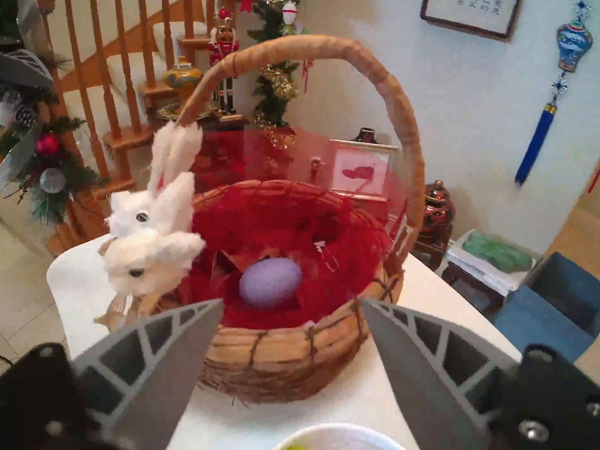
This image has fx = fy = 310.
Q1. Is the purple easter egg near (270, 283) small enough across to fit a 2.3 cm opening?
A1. No.

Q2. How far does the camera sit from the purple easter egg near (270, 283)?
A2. About 24.2 cm.

